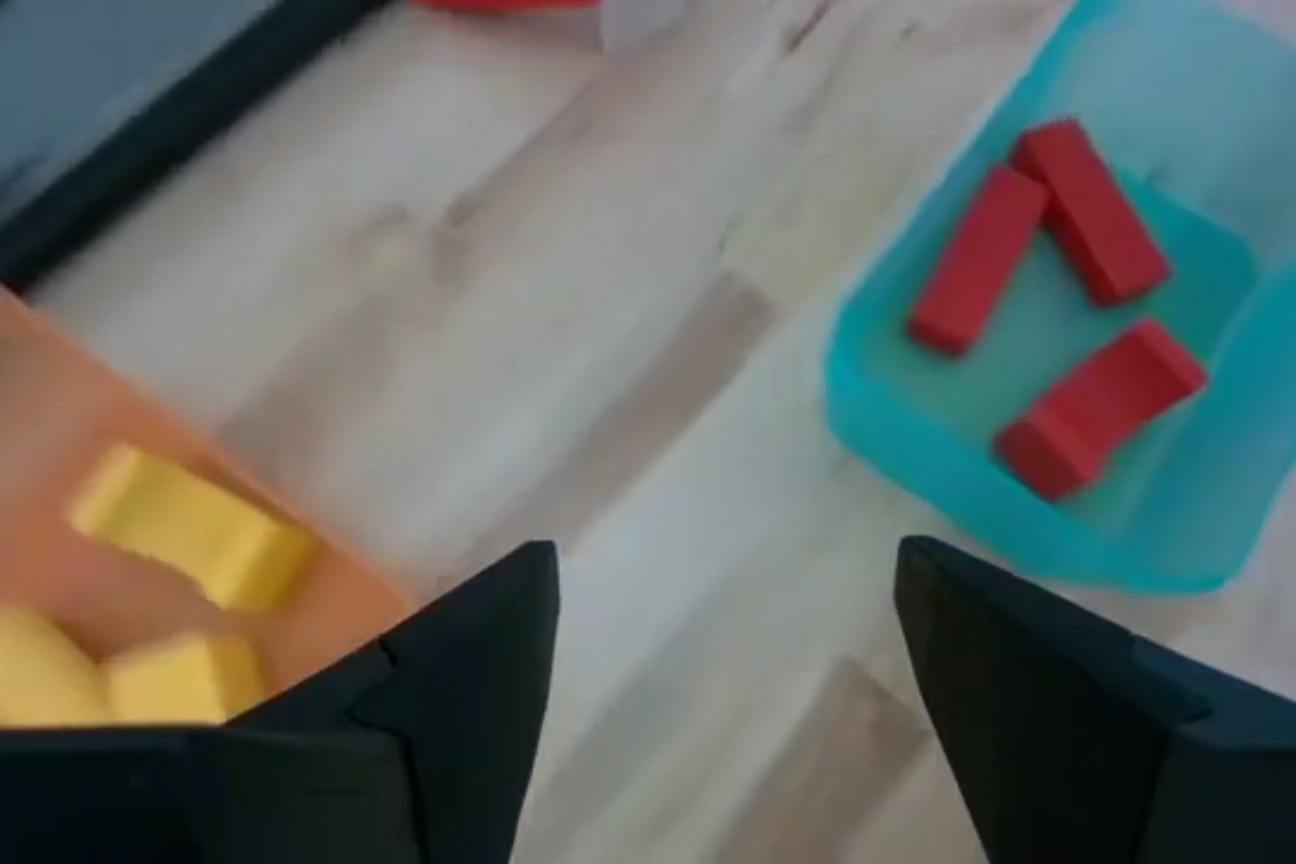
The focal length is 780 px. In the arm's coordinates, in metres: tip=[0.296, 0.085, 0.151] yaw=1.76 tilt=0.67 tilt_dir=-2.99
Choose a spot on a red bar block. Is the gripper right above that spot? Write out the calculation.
Red bar block: pixel (1141, 373)
Going straight down, the gripper lands at: (674, 646)
Error right in the picture ~ 0.160 m
Error up in the picture ~ 0.087 m
Picture right, in the arm's axes = (cos(yaw), sin(yaw)) = (cos(1.76), sin(1.76)) = (-0.188, 0.982)
Picture up, in the arm's axes = (-sin(yaw), cos(yaw)) = (-0.982, -0.188)
Move = error right * picture right + error up * picture up = 0.160 * (-0.188, 0.982) + 0.087 * (-0.982, -0.188) = (-0.116, 0.141) m
Target = tip + move = (0.296, 0.085) + (-0.116, 0.141) = (0.180, 0.226) m
Length of the move = sqrt((-0.116)**2 + 0.141**2) = 0.183 m
Lined up (within 0.02 m)? 0.183 >= 0.02, so no
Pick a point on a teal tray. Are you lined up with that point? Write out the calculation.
Teal tray: pixel (1258, 145)
Going straight down, the gripper lands at: (674, 646)
Error right in the picture ~ 0.212 m
Error up in the picture ~ 0.172 m
Picture right, in the arm's axes = (cos(yaw), sin(yaw)) = (cos(1.76), sin(1.76)) = (-0.188, 0.982)
Picture up, in the arm's axes = (-sin(yaw), cos(yaw)) = (-0.982, -0.188)
Move = error right * picture right + error up * picture up = 0.212 * (-0.188, 0.982) + 0.172 * (-0.982, -0.188) = (-0.209, 0.176) m
Target = tip + move = (0.296, 0.085) + (-0.209, 0.176) = (0.087, 0.261) m
Length of the move = sqrt((-0.209)**2 + 0.176**2) = 0.273 m
Lined up (within 0.02 m)? 0.273 >= 0.02, so no
